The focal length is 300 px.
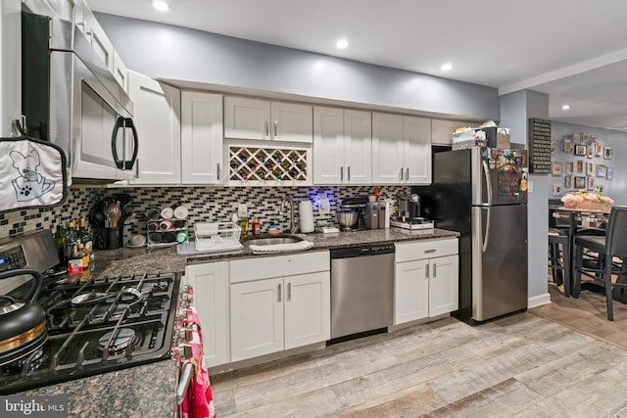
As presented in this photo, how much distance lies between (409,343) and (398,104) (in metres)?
2.18

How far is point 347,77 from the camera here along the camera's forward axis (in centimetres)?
261

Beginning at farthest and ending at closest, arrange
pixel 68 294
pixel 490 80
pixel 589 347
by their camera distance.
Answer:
pixel 490 80
pixel 589 347
pixel 68 294

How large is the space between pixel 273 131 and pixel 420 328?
7.49ft

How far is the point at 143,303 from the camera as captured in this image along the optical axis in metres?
1.13

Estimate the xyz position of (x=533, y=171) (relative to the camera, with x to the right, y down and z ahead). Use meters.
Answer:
(2.40, -0.41, 3.23)

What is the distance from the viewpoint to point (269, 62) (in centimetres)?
234

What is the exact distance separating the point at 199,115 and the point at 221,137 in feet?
0.75

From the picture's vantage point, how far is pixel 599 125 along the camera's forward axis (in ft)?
17.8

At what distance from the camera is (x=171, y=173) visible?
86.3 inches

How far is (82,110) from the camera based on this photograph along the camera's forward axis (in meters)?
0.96

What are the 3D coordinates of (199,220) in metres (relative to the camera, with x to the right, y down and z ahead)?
(-0.99, 0.10, 2.58)

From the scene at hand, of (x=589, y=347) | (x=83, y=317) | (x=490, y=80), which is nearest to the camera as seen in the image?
(x=83, y=317)

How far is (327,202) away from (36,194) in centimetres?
238

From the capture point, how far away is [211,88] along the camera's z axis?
2275mm

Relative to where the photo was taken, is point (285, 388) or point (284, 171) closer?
point (285, 388)

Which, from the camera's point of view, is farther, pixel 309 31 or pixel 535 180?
pixel 535 180

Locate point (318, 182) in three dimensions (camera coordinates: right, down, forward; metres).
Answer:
(0.05, -0.24, 2.73)

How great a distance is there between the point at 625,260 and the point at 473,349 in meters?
2.50

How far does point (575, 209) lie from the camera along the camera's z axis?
11.6 ft

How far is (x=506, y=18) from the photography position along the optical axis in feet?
6.63

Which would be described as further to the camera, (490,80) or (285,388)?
(490,80)

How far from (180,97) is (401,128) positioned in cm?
210
